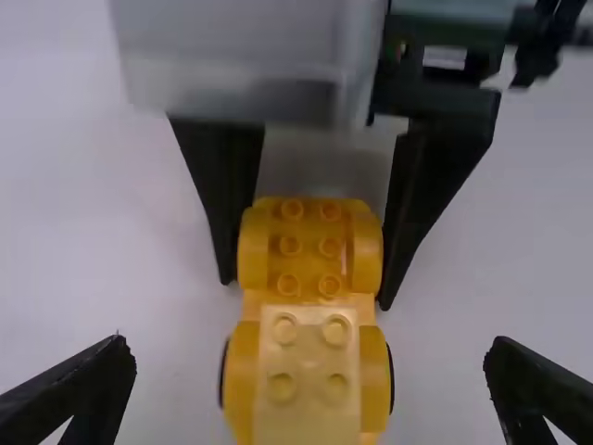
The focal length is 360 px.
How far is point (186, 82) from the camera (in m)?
0.062
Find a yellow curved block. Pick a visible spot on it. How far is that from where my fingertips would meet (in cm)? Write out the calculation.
Where the fingertips would meet: pixel (306, 357), depth ~ 9.5 cm
Yellow curved block: pixel (308, 375), depth ~ 12.1 cm
Ahead = object depth - fingertip depth = 12.1 - 9.5 = 2.6 cm
Right of the fingertips ~ 0.1 cm
Down from the fingertips ~ 1.6 cm
Total distance = sqrt(ahead**2 + right**2 + down**2) = sqrt(2.6**2 + 0.1**2 + 1.6**2) = 3.1 cm
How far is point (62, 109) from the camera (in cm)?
20.9
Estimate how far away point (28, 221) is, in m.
0.180
